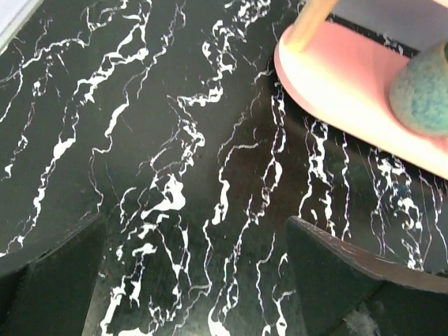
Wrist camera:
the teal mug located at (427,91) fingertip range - 14.2 inches.
